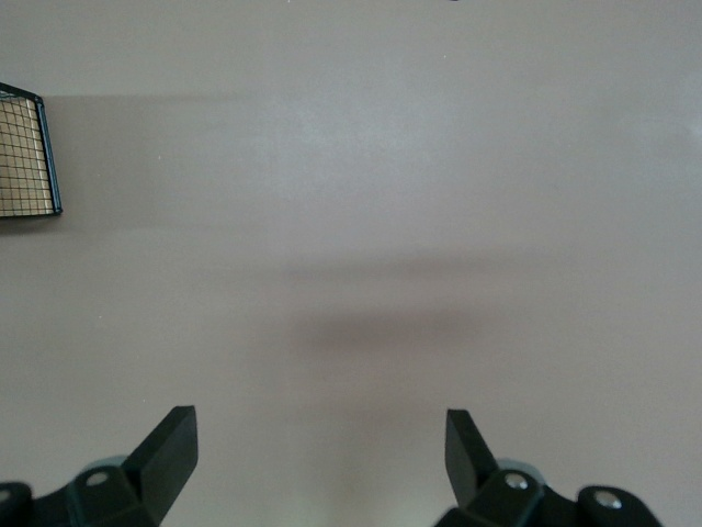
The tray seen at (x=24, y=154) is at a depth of five hundred forty-seven millimetres.
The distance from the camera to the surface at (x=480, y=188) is five hundred sixty-eight millimetres.
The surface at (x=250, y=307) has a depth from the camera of six hundred three millimetres.
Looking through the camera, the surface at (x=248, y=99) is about five hundred fifty-four millimetres away.
